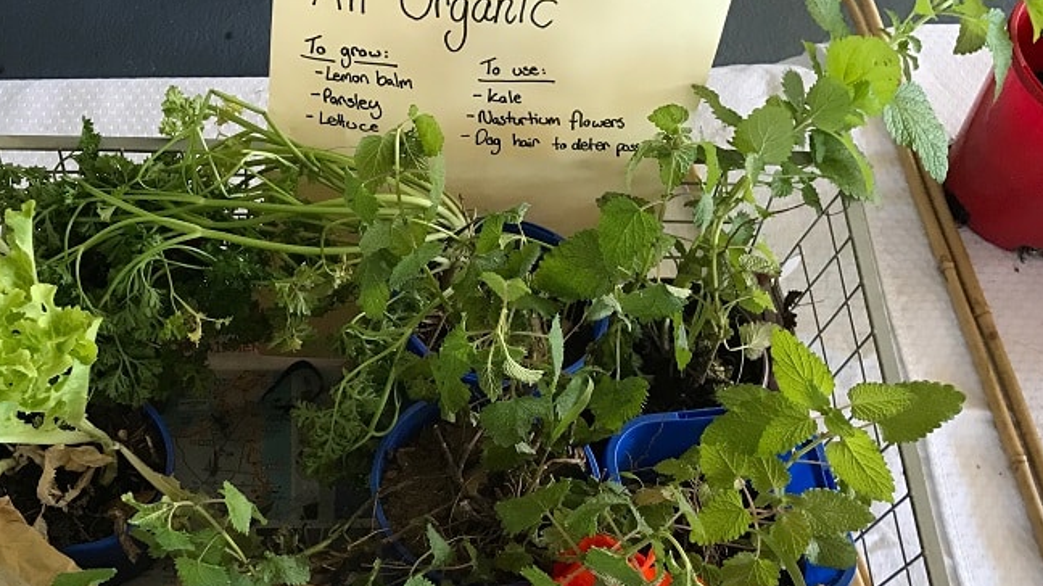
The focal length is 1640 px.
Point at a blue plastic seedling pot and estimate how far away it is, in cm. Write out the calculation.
Position in the image: (683, 438)
Edge pixels: (634, 419), (850, 570)
Span in pixels = sqrt((850 - 634)^2 + (570 - 419)^2) = 264 px
Real span: about 12.3 cm
Distance = focal length * real span / span in pixels = 1640 * 12.3 / 264 = 76.4 cm
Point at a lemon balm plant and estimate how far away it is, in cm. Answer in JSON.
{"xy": [794, 161], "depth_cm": 69.6}
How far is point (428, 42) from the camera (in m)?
0.76
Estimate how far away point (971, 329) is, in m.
0.95
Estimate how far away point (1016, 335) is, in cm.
95.8
